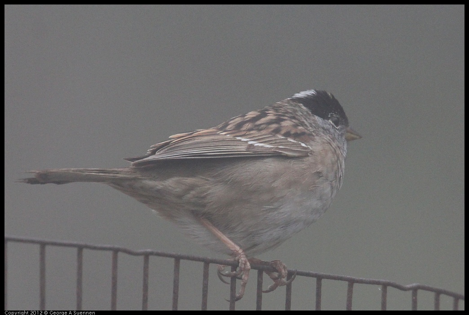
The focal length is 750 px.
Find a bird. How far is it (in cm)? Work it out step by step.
Position in the image: (240, 178)
Edge pixels: (21, 181), (342, 159)
Size in the image = sqrt((342 - 21)**2 + (181 - 159)**2) = 322 px
True size ~ 14.2 cm
Depth = focal length * true size / size in the image = 750 * 14.2 / 322 = 33.1 cm
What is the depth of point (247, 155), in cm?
33.2
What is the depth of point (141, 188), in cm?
32.8
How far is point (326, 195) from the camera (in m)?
0.34
